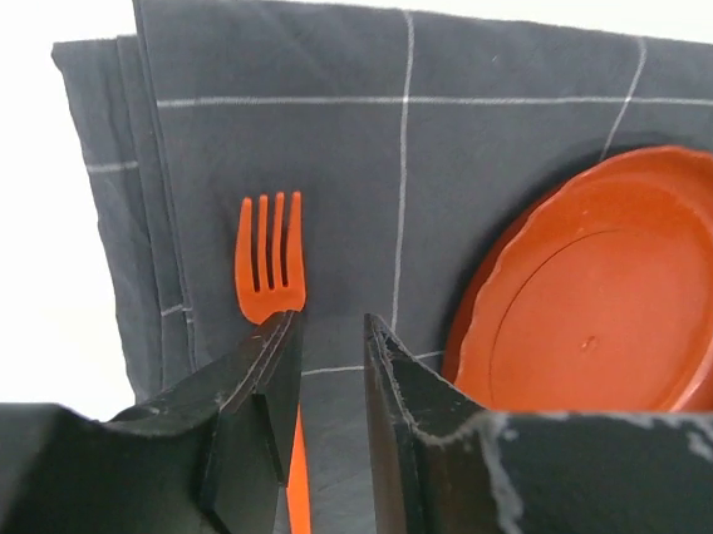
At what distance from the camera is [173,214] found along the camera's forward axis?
0.142 meters

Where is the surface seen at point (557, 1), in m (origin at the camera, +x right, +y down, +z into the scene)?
(0.069, -0.090, 0.167)

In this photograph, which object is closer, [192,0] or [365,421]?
[192,0]

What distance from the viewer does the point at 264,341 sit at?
0.113m

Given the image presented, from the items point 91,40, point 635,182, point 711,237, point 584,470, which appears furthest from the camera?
point 711,237

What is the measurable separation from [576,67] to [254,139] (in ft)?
0.373

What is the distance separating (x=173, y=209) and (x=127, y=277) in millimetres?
25

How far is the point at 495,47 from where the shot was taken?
0.158m

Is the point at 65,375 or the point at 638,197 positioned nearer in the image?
the point at 65,375

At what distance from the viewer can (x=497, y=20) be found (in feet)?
0.513

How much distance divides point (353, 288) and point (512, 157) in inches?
2.88

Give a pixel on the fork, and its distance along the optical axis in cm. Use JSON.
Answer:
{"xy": [268, 256], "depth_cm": 16.1}

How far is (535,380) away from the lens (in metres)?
0.221

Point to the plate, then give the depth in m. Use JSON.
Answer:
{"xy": [604, 314], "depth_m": 0.219}

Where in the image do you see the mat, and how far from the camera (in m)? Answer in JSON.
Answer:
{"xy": [478, 149], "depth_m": 0.169}

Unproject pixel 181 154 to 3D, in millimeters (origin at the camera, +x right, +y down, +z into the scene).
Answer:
(-49, -31, 136)

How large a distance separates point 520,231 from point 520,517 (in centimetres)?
15.0

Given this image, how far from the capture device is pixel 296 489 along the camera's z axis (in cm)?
19.7

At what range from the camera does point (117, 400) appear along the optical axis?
0.572 ft

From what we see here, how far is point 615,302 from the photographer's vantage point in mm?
219
